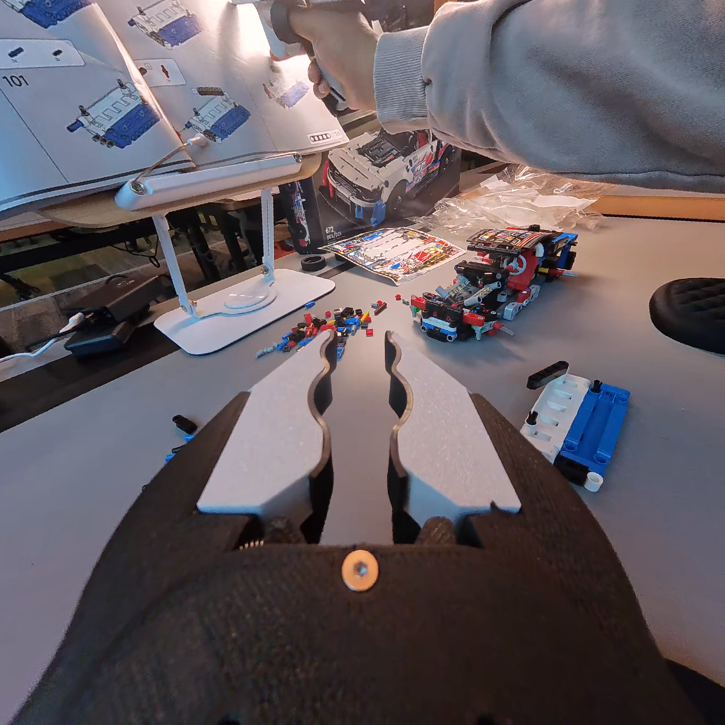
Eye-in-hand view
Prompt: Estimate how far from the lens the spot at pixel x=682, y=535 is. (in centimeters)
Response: 15.5 centimeters.

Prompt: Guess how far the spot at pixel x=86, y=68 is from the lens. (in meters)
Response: 0.237 meters.

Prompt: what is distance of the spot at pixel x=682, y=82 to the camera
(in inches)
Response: 7.7 inches.

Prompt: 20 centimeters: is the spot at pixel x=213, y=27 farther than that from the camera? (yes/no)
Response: Yes.

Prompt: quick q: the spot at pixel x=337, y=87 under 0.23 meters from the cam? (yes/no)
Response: No.

